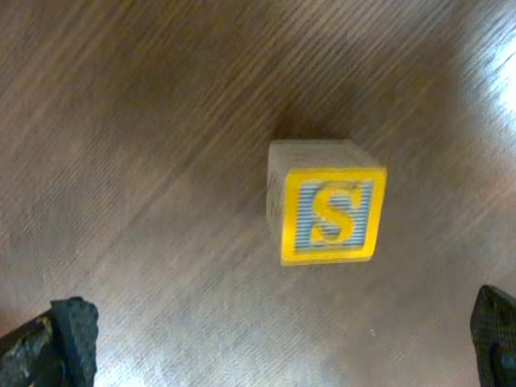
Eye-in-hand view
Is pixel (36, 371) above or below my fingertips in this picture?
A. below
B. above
A. below
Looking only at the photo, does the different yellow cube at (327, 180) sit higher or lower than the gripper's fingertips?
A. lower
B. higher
B. higher
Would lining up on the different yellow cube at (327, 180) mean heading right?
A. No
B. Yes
B. Yes
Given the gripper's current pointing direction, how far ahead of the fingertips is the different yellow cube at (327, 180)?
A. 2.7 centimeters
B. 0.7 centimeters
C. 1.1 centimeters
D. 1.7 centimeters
A. 2.7 centimeters
